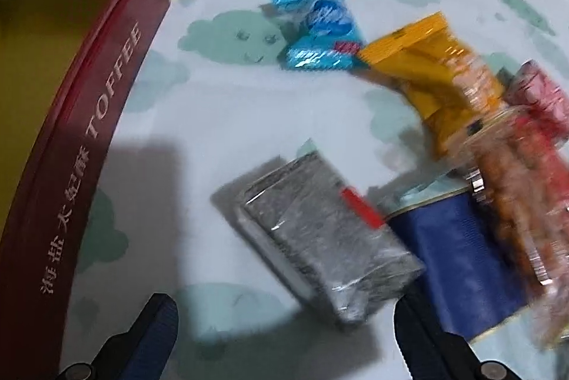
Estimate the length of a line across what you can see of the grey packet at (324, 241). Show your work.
Physical size ≈ 6.2 cm
Edge pixels: (266, 173), (381, 307)
Size in pixels = sqrt((381 - 266)^2 + (307 - 173)^2) = 177 px
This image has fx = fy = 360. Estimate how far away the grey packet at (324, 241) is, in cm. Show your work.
Depth = focal length * physical size / size in pixels = 360 * 6.2 / 177 = 12.6 cm
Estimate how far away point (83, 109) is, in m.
0.114
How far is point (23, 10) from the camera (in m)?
0.165
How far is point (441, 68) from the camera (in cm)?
15.3
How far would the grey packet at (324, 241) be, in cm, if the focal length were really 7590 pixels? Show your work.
Depth = focal length * physical size / size in pixels = 7590 * 6.2 / 177 = 265.9 cm
